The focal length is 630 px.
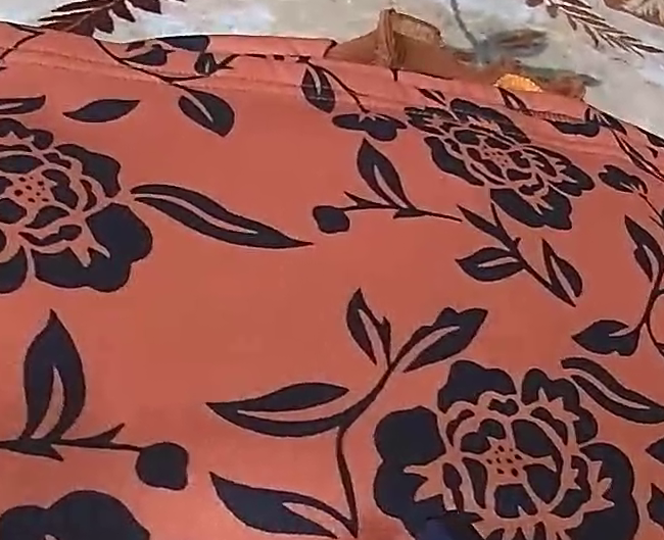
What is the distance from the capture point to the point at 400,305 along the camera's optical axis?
0.563ft

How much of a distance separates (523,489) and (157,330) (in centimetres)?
9.9

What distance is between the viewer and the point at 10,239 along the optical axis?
0.485 feet

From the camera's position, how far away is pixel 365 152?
0.214 meters

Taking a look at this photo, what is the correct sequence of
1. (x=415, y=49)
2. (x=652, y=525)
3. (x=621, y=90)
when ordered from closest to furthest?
(x=652, y=525)
(x=415, y=49)
(x=621, y=90)

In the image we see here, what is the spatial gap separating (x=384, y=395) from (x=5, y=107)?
15.1cm

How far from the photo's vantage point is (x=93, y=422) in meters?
0.125

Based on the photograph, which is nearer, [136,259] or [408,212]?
[136,259]

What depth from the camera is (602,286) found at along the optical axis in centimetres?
20.5

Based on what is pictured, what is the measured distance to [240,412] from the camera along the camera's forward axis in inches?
5.40

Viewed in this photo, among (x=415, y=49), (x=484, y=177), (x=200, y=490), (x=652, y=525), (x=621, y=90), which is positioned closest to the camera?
(x=200, y=490)

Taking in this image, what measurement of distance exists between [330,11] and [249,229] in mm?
202

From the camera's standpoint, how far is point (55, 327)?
5.38 inches

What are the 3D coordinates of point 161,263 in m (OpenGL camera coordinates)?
(-0.044, 0.002, -0.158)

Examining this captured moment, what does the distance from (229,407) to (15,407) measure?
0.048m

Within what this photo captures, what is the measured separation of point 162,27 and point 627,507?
0.898 feet

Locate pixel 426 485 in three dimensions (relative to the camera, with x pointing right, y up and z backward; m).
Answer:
(0.024, -0.048, -0.138)

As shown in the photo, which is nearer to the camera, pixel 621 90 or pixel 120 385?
pixel 120 385

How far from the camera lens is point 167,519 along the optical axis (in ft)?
0.384

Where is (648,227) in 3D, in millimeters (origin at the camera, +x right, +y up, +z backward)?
(134, 20, -238)

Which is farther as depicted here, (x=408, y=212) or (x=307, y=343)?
(x=408, y=212)

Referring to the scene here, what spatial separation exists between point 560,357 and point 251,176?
0.353 feet

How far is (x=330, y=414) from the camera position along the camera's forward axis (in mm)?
143
